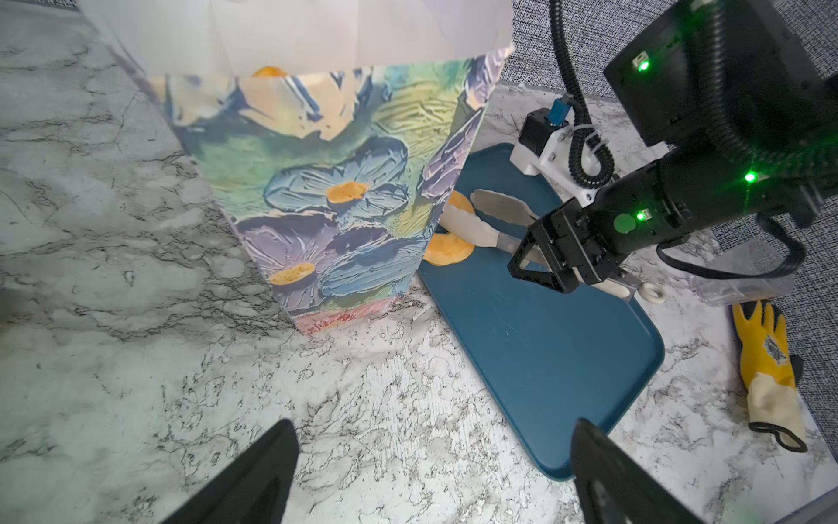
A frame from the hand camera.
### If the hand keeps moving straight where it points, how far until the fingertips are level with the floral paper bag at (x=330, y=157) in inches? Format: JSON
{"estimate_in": 2}

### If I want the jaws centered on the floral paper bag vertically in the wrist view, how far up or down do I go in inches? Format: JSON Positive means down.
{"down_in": -3}

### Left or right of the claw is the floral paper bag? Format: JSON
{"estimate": "left"}

